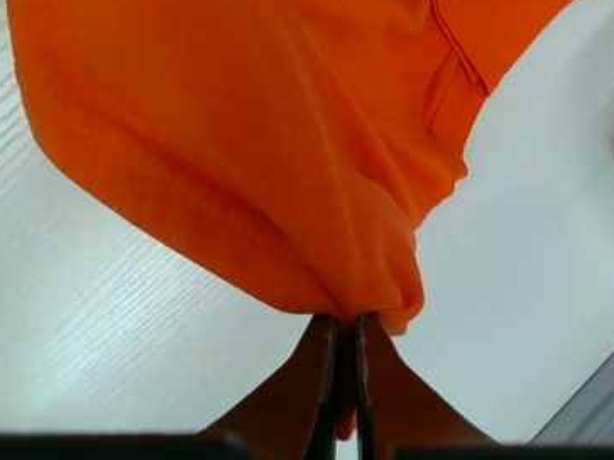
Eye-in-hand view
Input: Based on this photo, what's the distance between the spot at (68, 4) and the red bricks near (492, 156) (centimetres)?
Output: can't see any red bricks
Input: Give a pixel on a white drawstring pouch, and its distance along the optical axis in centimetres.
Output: not in view
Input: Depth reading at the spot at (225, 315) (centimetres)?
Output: about 35.9 centimetres
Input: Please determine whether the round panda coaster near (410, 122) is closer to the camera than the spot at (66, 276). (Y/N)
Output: not in this picture
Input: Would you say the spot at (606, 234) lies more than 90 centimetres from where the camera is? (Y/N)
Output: N
